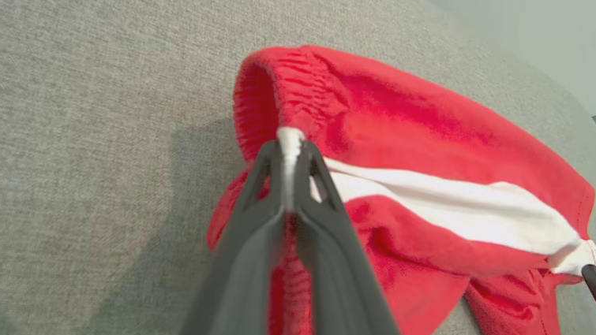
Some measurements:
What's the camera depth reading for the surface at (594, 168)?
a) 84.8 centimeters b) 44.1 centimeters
b

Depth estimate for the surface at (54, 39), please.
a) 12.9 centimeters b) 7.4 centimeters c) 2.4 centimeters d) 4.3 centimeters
a

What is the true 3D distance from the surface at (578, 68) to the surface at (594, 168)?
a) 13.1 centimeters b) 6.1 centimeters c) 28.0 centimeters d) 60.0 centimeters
d

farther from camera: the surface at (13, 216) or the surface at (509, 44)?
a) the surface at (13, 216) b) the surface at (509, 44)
b

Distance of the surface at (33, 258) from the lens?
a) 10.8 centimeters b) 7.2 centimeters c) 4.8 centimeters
a

